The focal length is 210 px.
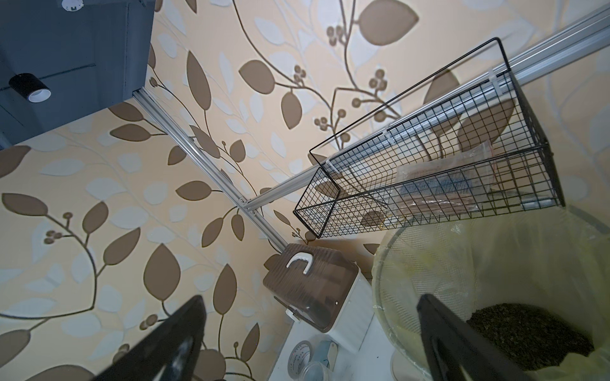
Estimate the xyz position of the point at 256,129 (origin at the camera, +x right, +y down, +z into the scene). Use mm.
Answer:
(-153, -155, 613)

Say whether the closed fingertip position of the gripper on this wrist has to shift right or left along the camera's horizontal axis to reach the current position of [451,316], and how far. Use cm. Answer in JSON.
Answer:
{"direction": "right", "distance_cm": 5.1}

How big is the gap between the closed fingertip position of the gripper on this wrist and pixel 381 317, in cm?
29.8

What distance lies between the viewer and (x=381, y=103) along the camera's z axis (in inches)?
15.99

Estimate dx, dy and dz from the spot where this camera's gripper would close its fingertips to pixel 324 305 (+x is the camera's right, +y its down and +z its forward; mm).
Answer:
(38, 239, 462)

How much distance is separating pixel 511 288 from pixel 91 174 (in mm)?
1082

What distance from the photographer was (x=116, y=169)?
2.243 ft

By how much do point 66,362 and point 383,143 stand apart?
90.2 centimetres

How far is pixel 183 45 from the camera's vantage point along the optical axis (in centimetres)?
55.5

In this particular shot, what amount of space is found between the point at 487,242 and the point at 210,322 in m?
0.830

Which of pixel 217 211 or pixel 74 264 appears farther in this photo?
pixel 217 211

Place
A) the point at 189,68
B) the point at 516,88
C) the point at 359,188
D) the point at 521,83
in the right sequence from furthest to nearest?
1. the point at 189,68
2. the point at 359,188
3. the point at 521,83
4. the point at 516,88

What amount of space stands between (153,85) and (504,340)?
43.55 inches

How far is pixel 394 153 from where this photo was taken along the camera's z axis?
17.78 inches

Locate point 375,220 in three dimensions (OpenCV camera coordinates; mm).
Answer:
(180, 88, 589)

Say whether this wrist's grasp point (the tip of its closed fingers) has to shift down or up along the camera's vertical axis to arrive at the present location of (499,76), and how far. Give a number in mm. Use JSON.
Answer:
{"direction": "up", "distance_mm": 193}

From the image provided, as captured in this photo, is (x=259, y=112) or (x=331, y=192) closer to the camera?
(x=259, y=112)

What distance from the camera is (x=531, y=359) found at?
34.8 cm

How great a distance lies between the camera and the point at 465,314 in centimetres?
41.9

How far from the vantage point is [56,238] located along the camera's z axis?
569 millimetres

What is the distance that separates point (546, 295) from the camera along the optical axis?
36.0 centimetres

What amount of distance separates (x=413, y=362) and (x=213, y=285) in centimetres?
73.1

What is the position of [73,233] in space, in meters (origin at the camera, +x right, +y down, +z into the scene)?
(-0.656, 0.121, 0.591)

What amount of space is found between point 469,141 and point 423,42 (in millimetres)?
176

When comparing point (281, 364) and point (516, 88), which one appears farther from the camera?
point (281, 364)

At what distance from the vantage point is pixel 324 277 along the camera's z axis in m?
0.587

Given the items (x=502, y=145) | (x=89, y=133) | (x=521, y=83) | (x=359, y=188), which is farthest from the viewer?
(x=89, y=133)
